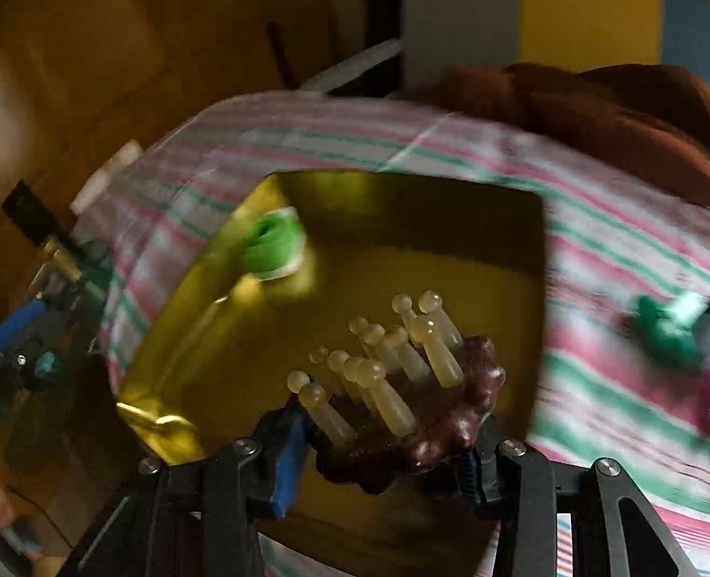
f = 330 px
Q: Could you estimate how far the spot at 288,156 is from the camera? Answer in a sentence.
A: Judging by eye, the spot at 288,156 is 44.8 cm from the camera.
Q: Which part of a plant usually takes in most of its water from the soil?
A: The roots.
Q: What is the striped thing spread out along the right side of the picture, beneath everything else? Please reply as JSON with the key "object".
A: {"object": "striped cloth"}
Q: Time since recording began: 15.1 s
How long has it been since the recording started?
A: It has been 15.1 seconds since the recording began.
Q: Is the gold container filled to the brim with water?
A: No, it isn't.
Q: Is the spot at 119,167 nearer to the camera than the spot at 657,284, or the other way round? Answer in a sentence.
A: In this photo, of the spot at 657,284 and the spot at 119,167, the one closer to the camera is the spot at 657,284.
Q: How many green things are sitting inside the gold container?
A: Just one.
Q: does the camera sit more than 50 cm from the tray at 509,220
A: No.
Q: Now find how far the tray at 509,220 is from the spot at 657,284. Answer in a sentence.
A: As the crow flies, the spot at 657,284 to the tray at 509,220 is 16.2 cm.
